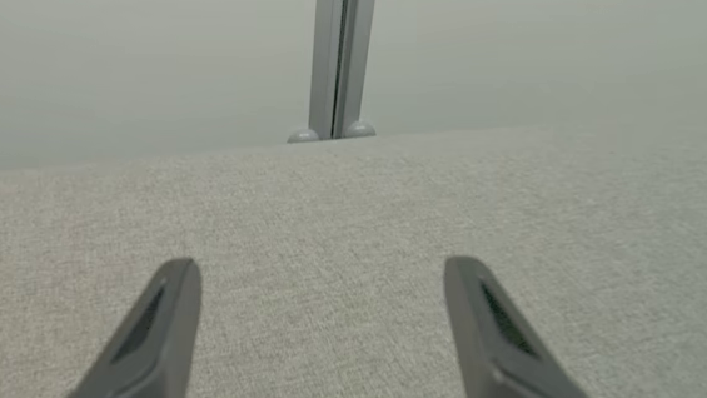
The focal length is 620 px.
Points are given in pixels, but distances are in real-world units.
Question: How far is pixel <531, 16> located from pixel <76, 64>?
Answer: 0.501 meters.

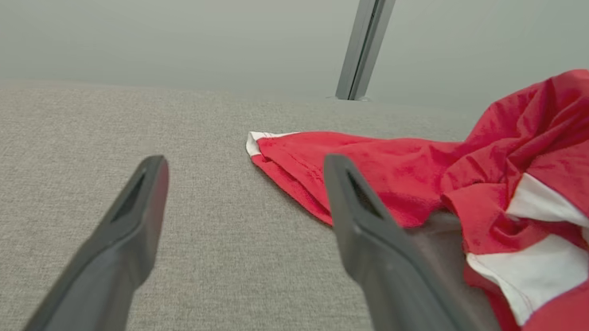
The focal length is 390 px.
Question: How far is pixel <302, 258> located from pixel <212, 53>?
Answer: 0.541 meters.

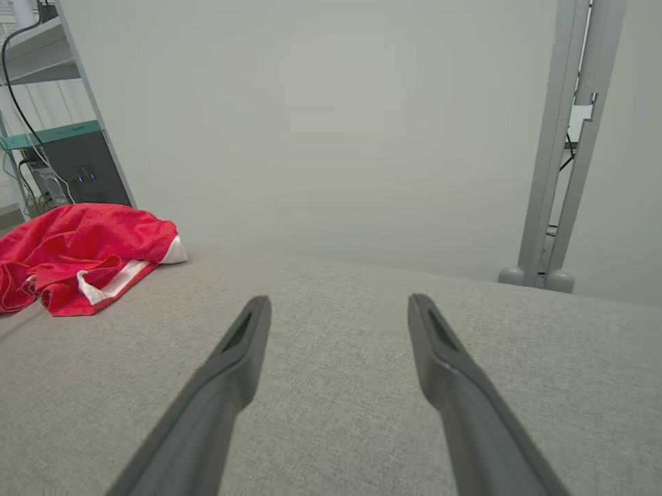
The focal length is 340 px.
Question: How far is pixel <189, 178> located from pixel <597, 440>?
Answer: 0.869 meters.

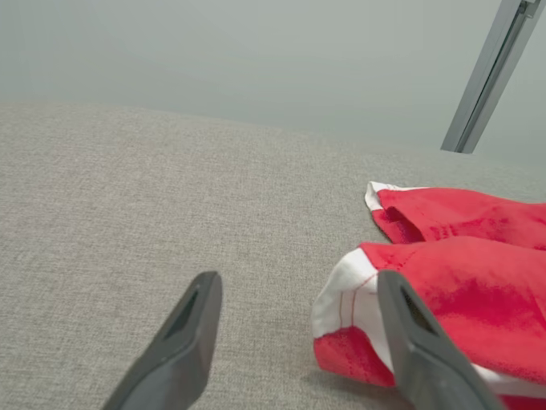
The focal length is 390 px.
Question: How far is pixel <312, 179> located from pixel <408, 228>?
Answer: 0.088 meters.

